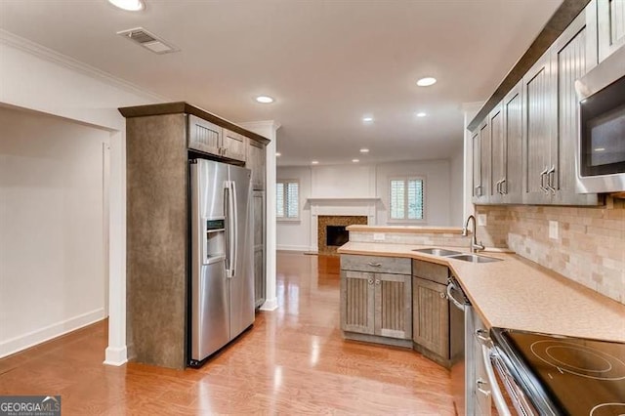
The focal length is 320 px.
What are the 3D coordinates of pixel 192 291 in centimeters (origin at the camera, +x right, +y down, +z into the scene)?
(-102, 71, 273)

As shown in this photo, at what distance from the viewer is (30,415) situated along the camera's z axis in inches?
86.7

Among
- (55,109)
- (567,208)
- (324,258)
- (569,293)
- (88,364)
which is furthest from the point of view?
(324,258)

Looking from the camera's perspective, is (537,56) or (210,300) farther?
(210,300)

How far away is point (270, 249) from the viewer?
4.24 meters

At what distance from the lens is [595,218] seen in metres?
1.66

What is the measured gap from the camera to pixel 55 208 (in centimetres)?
347

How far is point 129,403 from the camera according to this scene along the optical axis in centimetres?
222

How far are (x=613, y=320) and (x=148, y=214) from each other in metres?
3.03

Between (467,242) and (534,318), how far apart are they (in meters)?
2.31

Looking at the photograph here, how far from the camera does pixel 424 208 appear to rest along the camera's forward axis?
823 cm

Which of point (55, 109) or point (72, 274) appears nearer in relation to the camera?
point (55, 109)

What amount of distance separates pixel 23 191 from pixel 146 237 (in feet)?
5.11

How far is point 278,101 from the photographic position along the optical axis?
3314 millimetres

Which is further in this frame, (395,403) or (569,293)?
(395,403)

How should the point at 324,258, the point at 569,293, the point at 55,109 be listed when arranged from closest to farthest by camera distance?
the point at 569,293 → the point at 55,109 → the point at 324,258

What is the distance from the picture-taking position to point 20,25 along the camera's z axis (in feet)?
6.29

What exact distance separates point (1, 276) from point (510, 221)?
15.8 ft

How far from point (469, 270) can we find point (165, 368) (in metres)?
2.54

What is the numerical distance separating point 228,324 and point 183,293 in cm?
62

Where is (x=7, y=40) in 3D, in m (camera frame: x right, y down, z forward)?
(-1.92, -1.05, 2.01)

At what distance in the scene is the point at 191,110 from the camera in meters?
2.70

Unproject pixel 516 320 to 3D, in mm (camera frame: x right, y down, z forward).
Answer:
(810, 449, 1274)
